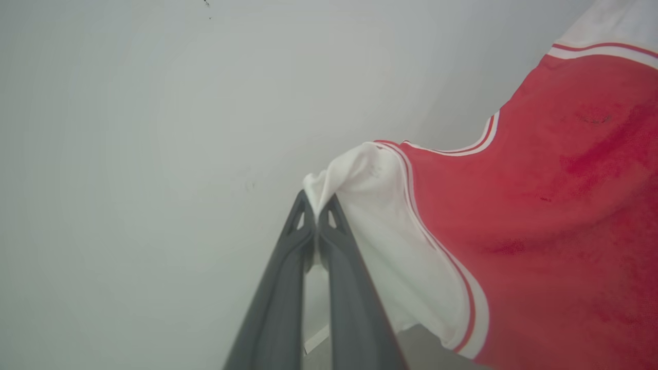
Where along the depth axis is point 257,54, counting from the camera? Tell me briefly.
Its depth is about 33.7 cm.

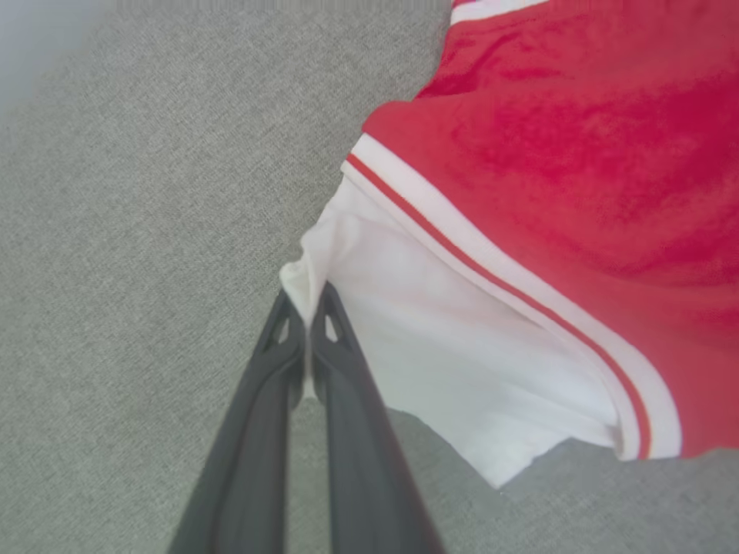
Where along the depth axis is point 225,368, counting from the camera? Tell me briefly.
Its depth is about 15.9 cm.

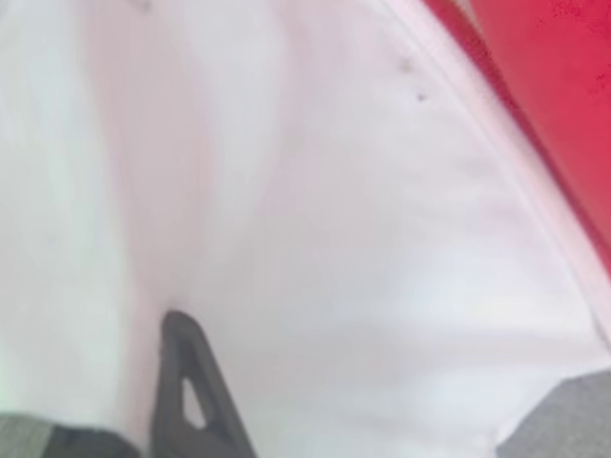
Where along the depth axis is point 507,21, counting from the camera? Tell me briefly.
Its depth is about 11.8 cm.

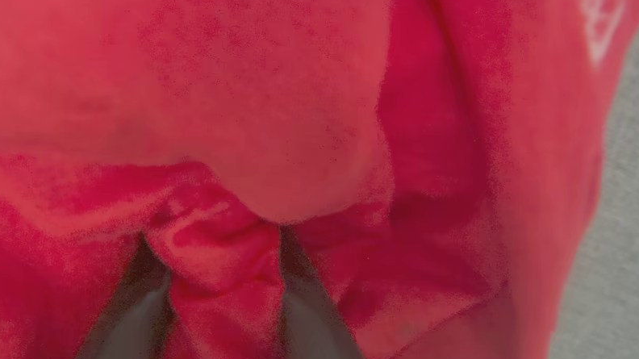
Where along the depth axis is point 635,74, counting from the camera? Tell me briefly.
Its depth is about 11.0 cm.

